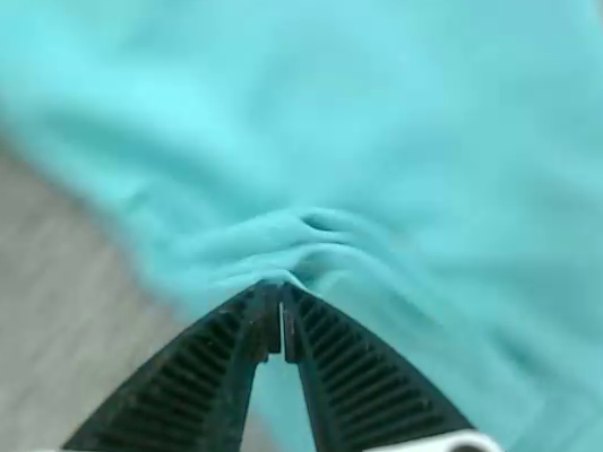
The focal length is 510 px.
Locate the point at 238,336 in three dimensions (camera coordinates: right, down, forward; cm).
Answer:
(-1.3, 2.3, 10.8)

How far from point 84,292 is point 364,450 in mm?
105

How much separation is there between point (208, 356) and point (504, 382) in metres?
0.10

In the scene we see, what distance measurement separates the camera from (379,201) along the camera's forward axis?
146mm

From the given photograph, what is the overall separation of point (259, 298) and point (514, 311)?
0.269 feet

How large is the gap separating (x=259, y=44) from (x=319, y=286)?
68mm

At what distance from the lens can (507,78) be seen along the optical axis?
0.465 feet

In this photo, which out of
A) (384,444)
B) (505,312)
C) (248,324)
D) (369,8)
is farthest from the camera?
(505,312)

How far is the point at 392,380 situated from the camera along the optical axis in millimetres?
94

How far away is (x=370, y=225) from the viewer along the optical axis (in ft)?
0.48

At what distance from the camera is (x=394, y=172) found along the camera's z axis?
145 mm

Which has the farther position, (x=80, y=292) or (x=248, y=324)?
(x=80, y=292)

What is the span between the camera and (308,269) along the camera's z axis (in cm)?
14.5

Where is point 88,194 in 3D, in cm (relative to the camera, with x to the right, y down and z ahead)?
(-5.7, -0.8, 14.0)

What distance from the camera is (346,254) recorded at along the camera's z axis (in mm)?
146

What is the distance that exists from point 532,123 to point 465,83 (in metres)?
0.02

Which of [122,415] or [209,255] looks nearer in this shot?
[122,415]

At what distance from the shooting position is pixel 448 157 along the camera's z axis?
0.15 m

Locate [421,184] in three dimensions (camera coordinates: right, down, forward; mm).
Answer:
(34, -12, 147)

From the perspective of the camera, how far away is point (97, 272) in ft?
0.50

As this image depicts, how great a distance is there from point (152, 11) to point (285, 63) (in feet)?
0.12

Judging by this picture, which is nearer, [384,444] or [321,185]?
[384,444]

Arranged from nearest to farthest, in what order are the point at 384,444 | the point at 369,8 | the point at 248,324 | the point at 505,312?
the point at 384,444 → the point at 248,324 → the point at 369,8 → the point at 505,312
